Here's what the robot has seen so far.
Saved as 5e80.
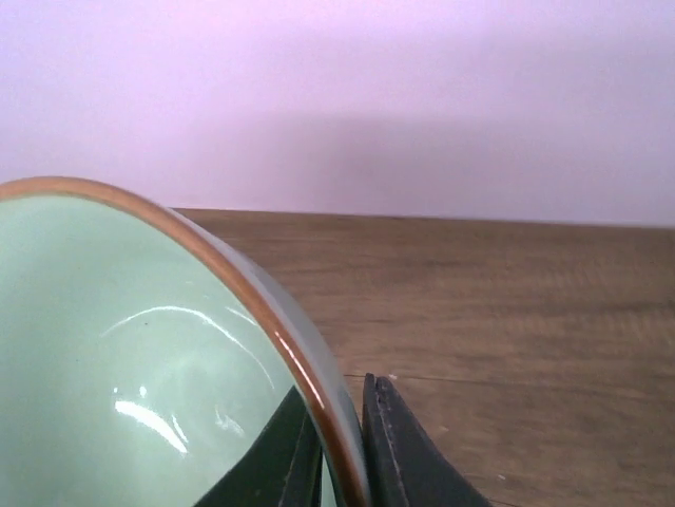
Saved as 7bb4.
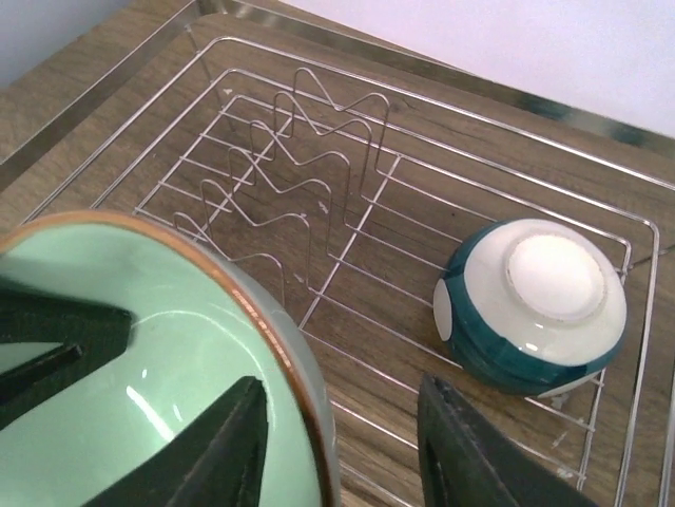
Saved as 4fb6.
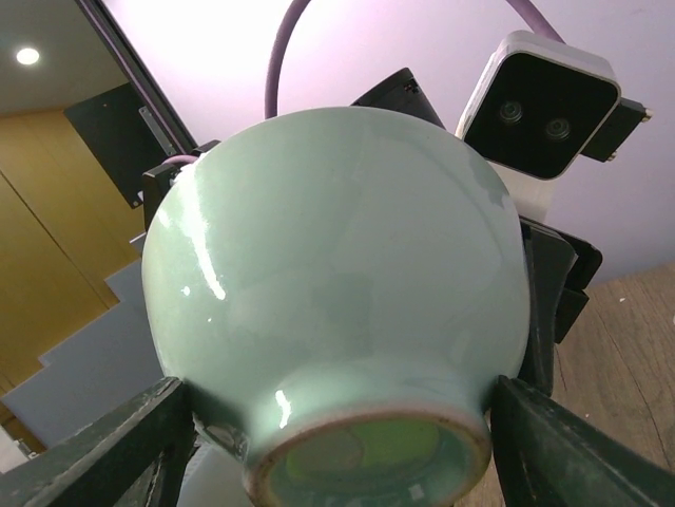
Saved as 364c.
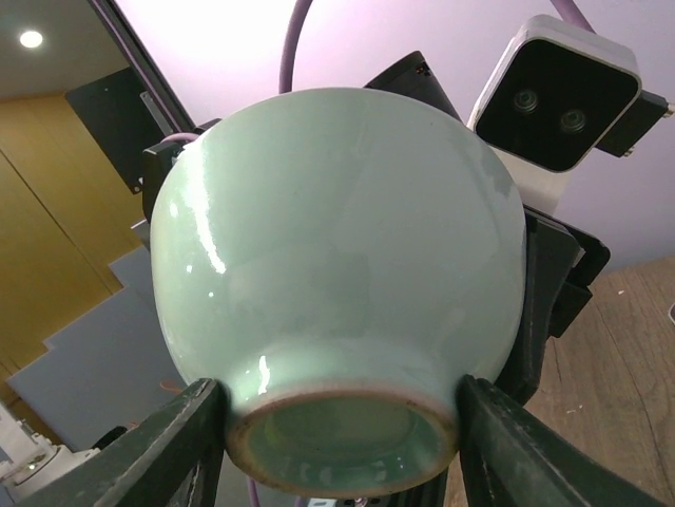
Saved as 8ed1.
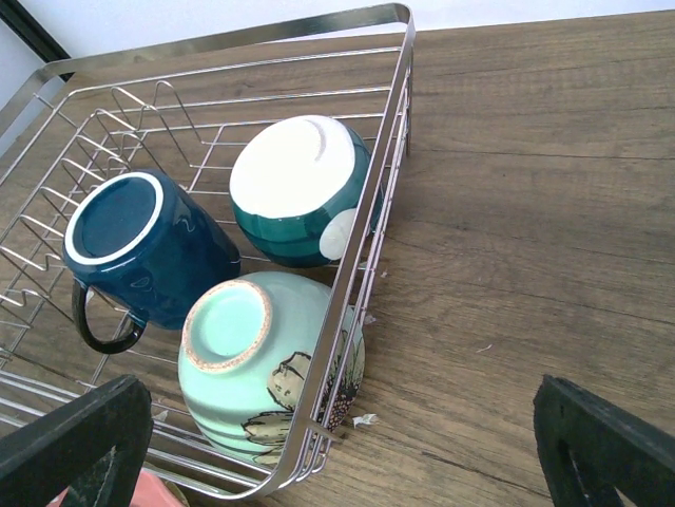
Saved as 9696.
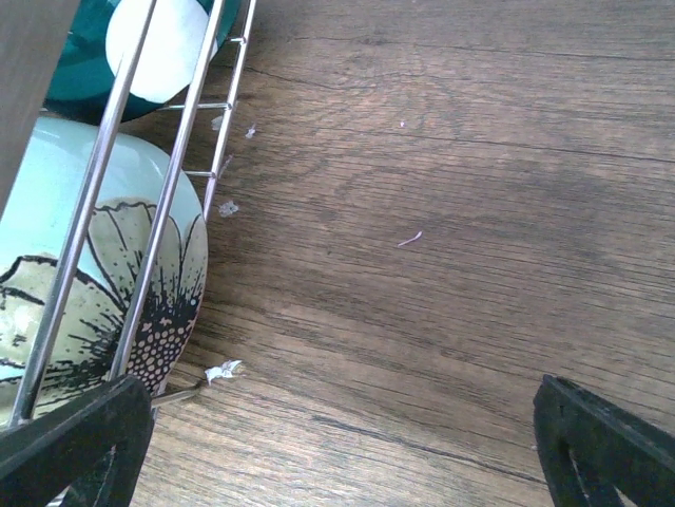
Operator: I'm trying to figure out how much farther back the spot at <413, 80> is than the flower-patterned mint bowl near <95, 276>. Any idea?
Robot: 6.0 centimetres
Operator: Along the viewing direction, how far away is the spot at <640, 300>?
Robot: 13.0 centimetres
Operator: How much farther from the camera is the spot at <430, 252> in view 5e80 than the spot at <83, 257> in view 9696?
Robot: 29.8 centimetres
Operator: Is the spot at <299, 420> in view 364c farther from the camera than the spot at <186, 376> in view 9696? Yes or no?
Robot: No
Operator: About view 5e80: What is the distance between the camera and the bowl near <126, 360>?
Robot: 11.2 centimetres
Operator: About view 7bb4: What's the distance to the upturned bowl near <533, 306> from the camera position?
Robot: 22.3 centimetres
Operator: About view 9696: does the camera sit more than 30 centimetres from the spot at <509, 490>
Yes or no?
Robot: No
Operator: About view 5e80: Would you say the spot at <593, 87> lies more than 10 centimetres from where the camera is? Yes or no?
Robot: Yes
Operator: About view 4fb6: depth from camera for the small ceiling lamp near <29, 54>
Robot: 274.0 centimetres
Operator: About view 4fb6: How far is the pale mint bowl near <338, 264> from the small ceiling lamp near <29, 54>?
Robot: 361.8 centimetres
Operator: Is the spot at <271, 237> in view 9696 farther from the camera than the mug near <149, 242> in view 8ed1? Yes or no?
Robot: No
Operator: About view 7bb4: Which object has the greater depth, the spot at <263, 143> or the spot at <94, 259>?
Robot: The spot at <263, 143>
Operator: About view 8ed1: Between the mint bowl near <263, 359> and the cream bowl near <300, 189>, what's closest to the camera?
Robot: The mint bowl
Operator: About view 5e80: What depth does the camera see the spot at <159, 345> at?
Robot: 10.9 centimetres
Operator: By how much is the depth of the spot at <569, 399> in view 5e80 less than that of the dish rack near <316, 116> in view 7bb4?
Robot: 9.6 centimetres
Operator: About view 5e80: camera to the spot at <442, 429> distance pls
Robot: 31.7 centimetres
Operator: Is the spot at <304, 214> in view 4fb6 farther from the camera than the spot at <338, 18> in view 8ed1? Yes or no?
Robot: No
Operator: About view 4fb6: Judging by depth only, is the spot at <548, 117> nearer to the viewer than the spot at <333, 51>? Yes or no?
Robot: Yes
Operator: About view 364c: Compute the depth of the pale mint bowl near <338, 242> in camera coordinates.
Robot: 8.3 centimetres
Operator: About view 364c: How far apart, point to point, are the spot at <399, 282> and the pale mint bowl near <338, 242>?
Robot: 1.5 centimetres
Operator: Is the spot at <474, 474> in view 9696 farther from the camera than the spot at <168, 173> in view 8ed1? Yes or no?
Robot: No
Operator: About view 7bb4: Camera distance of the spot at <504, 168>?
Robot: 38.1 centimetres
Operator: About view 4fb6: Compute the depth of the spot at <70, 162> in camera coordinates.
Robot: 297.3 centimetres
